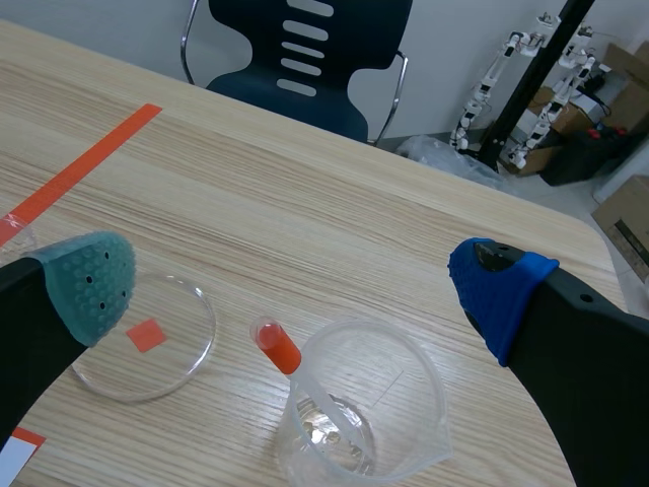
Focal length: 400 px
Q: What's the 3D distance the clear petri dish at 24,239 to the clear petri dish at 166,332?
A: Roughly 13.4 centimeters.
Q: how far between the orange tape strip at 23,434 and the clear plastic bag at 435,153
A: About 149.2 centimeters, straight-line.
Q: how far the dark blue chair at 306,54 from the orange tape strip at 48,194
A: Around 78.0 centimeters, point to point.
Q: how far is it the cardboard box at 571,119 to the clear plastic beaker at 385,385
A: roughly 174.8 centimeters
